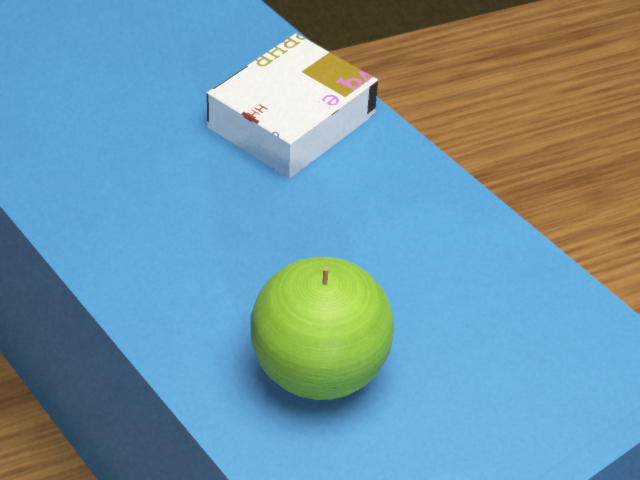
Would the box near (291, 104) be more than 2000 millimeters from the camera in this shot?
No.
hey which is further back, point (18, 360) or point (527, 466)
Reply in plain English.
Given point (18, 360) and point (527, 466), the farther one from the lens is point (18, 360).
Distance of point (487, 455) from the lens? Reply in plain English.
The distance between the lens and point (487, 455) is 644 millimeters.
